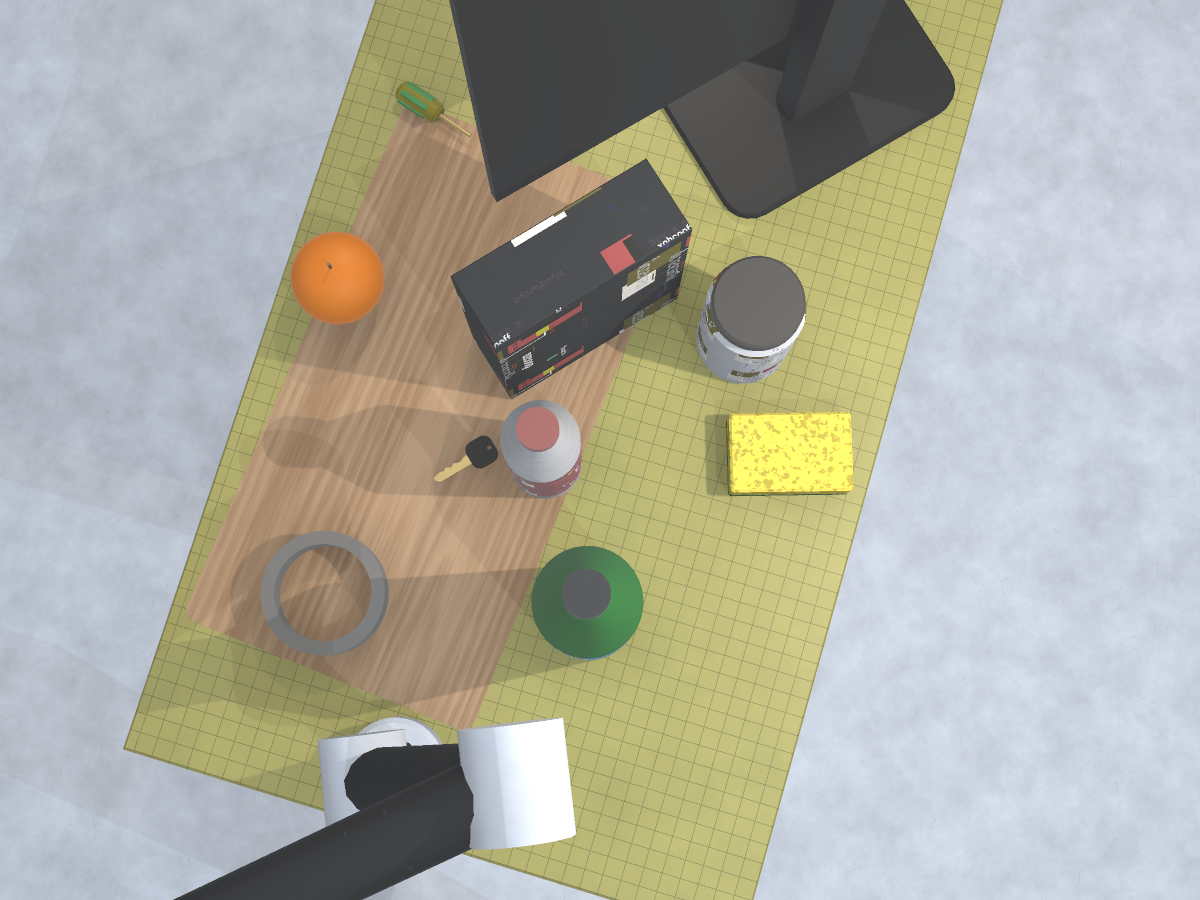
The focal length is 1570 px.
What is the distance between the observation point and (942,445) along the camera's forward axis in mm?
2162

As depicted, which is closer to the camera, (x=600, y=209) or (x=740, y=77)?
(x=600, y=209)

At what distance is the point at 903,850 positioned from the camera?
82.12 inches

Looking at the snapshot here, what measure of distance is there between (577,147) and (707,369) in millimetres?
232

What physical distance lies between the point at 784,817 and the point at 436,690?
97.7 centimetres

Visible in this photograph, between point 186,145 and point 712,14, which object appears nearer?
point 712,14

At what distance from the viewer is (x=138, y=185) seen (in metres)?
2.21

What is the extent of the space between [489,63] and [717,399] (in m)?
0.44

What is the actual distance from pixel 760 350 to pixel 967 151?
1.19 m

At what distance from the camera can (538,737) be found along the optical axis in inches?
33.27

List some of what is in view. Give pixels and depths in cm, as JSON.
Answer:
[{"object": "bottle", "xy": [542, 448], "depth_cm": 108.4}]

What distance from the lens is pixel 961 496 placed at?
2152 millimetres

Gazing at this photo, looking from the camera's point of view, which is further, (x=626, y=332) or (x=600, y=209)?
(x=626, y=332)

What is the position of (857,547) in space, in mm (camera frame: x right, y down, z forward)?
(351, 133, 2142)

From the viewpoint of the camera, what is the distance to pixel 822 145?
4.241 feet

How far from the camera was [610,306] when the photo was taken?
116.0cm

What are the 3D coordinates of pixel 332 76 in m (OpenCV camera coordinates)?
(-0.380, -0.530, 2.233)

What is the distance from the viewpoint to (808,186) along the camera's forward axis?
1.29 m
